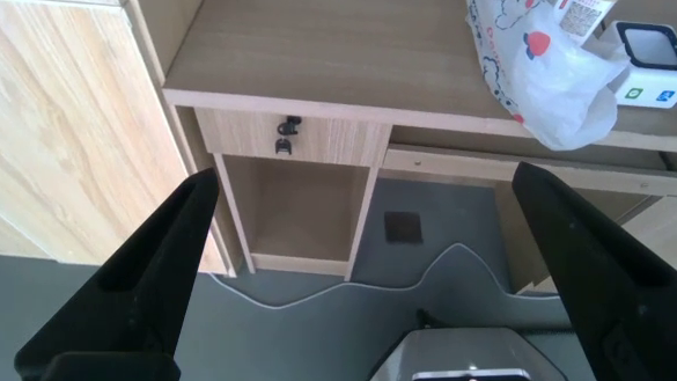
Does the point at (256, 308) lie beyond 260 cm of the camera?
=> no
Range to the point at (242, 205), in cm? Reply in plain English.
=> Relative to the camera, the point at (242, 205) sits at a depth of 84.2 cm.
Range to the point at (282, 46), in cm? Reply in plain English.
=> The range from the camera to the point at (282, 46) is 57.5 cm.
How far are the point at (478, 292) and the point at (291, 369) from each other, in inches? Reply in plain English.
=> The point at (478, 292) and the point at (291, 369) are 22.8 in apart.
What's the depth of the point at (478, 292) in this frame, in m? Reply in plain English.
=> From the viewpoint of this photo, the point at (478, 292) is 1.118 m away.
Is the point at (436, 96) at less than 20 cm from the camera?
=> no
